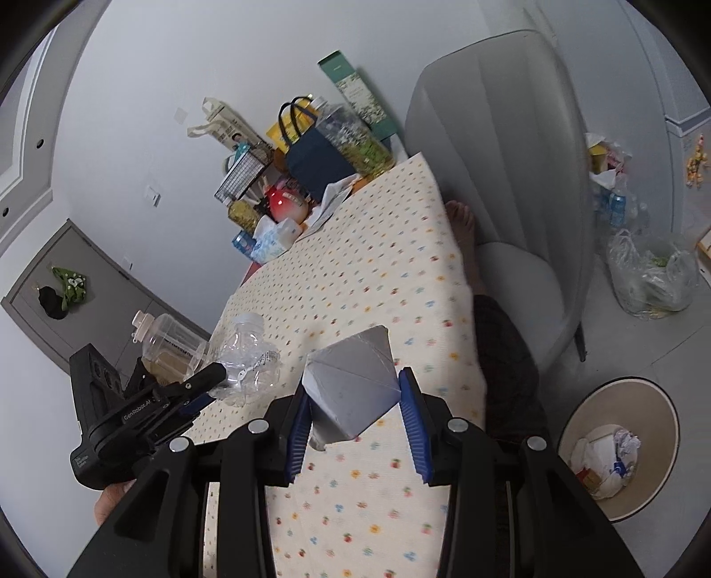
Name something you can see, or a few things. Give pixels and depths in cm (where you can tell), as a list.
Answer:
- bottle [248, 361]: 24.3 cm
- grey chair [510, 178]: 44.5 cm
- plastic bag [648, 276]
- crumpled grey carton [356, 387]: 10.4 cm
- round beige trash bin [622, 449]

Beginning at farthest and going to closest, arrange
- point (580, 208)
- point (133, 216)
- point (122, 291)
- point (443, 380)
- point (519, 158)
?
point (122, 291)
point (133, 216)
point (519, 158)
point (580, 208)
point (443, 380)

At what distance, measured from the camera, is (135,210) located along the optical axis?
1.12m

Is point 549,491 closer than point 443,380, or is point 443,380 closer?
point 549,491

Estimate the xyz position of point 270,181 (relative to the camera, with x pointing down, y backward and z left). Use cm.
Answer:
(-44.7, -88.6, 30.9)

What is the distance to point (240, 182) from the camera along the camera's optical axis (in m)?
0.88

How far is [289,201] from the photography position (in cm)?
71.8

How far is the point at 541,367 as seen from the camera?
1.285ft

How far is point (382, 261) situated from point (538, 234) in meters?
0.38

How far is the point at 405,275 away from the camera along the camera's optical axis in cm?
29.4

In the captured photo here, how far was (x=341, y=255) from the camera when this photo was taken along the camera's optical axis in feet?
1.42

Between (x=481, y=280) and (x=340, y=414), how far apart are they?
20.26 inches

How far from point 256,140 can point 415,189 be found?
30.15 inches

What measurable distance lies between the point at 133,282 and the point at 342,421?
2.18 m

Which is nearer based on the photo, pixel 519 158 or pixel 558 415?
pixel 519 158

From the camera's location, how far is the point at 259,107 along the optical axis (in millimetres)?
778

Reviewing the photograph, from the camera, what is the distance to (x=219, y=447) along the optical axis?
6.9cm

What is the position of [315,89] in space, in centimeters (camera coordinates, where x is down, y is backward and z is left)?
(-75.1, -72.6, 13.9)
